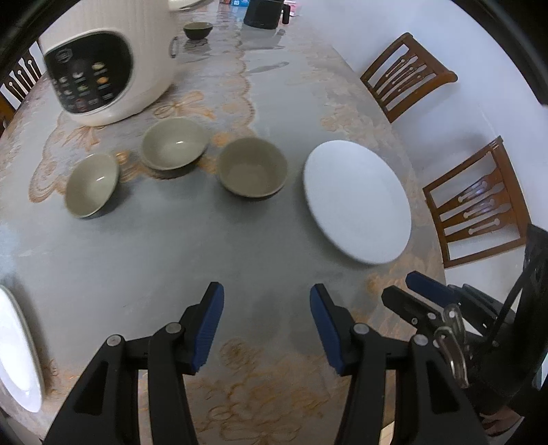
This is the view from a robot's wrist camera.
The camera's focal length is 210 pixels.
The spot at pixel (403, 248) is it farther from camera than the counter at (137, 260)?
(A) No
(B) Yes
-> (B) Yes
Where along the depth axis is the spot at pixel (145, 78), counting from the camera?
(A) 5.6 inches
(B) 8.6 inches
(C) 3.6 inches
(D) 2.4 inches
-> (A) 5.6 inches
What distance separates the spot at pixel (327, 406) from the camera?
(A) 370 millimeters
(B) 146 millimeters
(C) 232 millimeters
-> (B) 146 millimeters
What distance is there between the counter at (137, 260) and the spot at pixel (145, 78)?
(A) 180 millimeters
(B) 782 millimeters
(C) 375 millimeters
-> (A) 180 millimeters
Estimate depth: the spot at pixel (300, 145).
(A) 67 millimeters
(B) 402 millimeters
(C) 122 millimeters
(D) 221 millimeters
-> (D) 221 millimeters
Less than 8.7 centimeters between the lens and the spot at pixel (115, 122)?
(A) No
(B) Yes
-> (A) No
